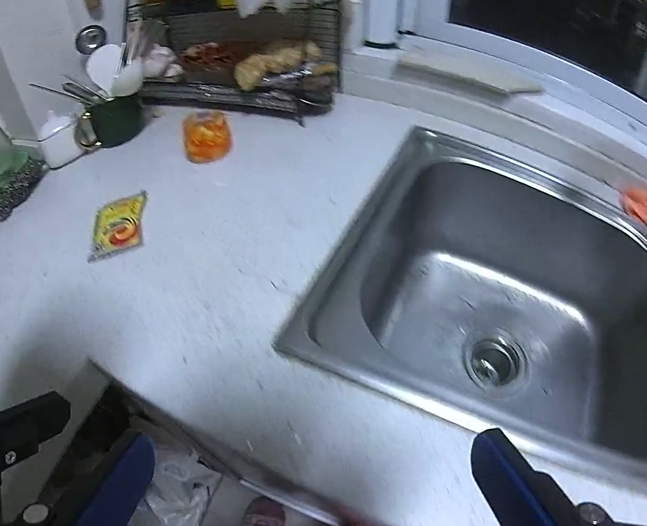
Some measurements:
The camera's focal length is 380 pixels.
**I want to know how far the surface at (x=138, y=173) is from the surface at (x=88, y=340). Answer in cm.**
Approximately 24.5 centimeters

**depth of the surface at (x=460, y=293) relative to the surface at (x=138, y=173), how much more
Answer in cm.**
Approximately 9.0 centimeters

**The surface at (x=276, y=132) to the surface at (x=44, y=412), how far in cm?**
Approximately 44.7 centimeters

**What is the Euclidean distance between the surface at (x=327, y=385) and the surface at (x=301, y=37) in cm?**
Approximately 50.1 centimeters

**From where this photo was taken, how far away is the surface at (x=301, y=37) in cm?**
Approximately 50.0 centimeters

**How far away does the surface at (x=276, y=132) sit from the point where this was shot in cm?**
Approximately 47.9 centimeters

